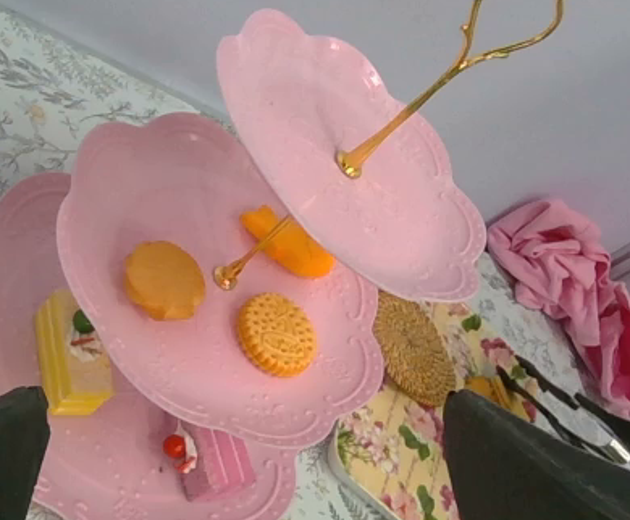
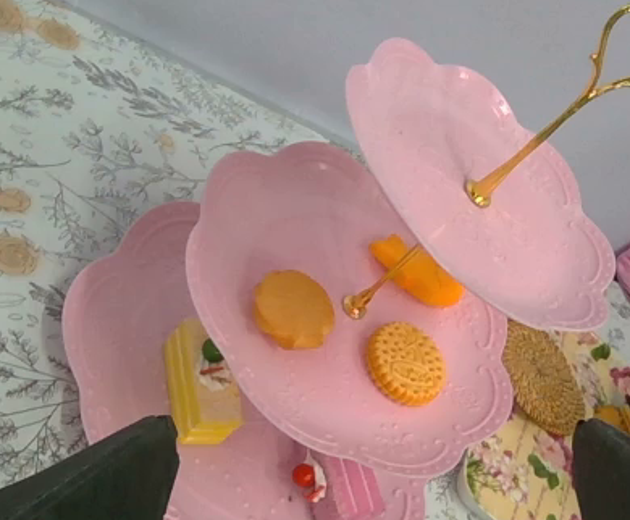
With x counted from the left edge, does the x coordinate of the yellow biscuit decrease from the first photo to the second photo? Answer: no
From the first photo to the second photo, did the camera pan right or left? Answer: left
